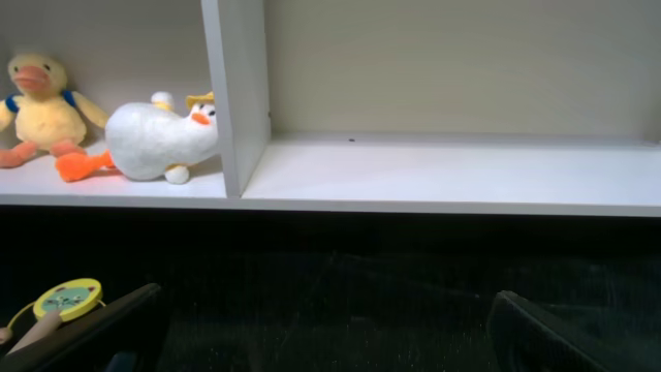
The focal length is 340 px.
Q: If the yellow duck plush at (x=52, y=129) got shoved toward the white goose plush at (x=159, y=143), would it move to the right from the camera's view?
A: Yes.
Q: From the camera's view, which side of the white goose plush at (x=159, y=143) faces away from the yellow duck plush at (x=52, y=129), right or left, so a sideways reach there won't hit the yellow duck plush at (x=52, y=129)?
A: Right.
